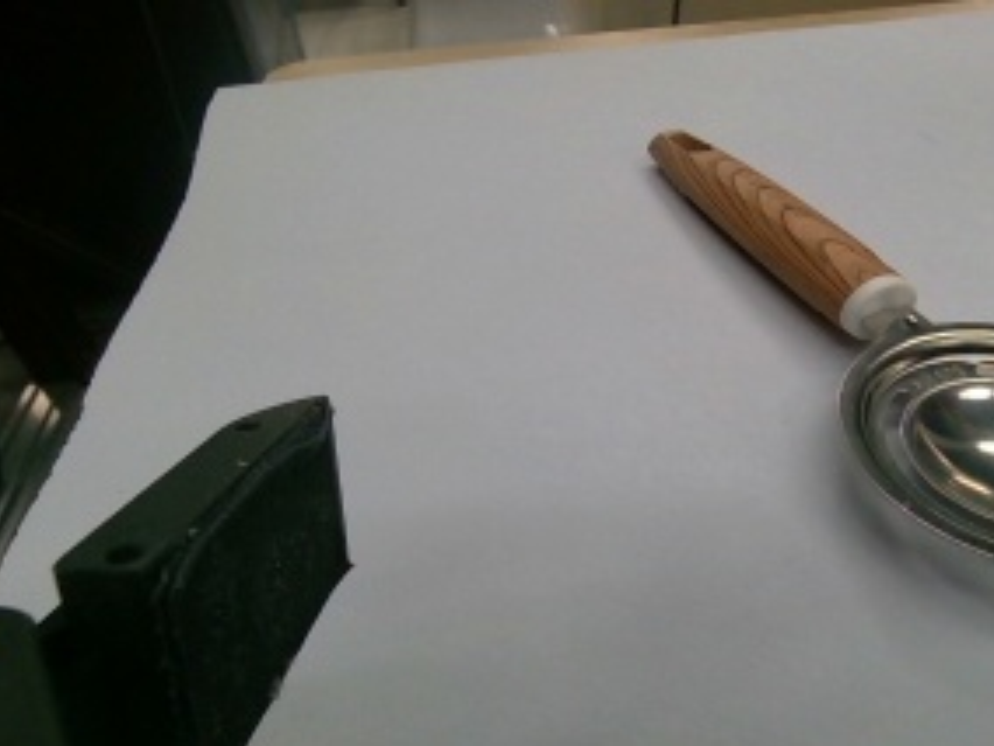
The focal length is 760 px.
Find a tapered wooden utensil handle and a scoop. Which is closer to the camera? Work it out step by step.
Tapered wooden utensil handle: pixel (813, 253), depth ≈ 19.6 cm
Scoop: pixel (943, 383), depth ≈ 16.5 cm
Comparison: 16.5 < 19.6
Closer to the camera: scoop
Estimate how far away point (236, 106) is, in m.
0.333
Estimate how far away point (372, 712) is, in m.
0.132
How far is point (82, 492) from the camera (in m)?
0.170
